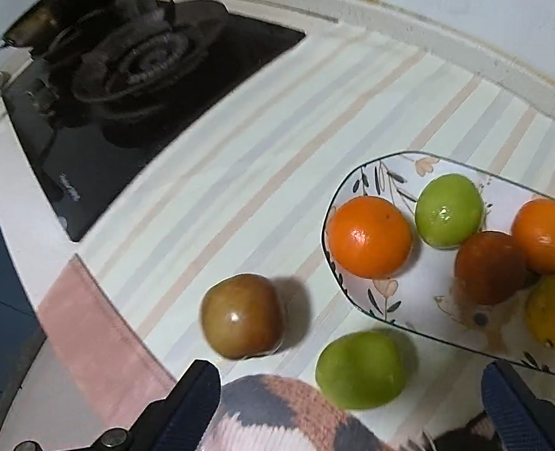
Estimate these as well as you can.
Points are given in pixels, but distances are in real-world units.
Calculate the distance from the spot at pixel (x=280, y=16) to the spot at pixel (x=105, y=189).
14.4 inches.

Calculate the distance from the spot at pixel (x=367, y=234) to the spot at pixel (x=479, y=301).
3.9 inches.

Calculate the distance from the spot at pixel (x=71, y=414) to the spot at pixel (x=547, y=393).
17.4 inches.

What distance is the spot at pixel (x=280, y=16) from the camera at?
19.8 inches.

